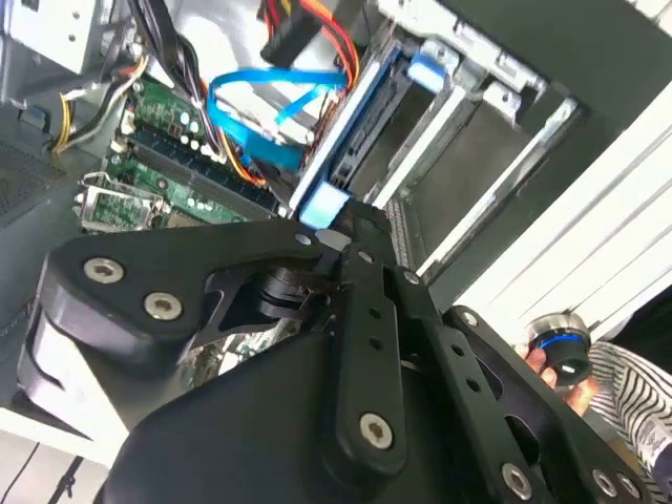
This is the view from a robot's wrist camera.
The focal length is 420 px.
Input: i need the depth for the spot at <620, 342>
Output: The depth is 63.7 cm.
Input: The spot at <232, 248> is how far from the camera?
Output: 9.5 cm.
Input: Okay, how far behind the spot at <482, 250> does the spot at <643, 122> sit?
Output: Just about 12.8 cm.
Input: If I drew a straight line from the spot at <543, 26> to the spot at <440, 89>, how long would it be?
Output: That's roughly 4.4 cm.
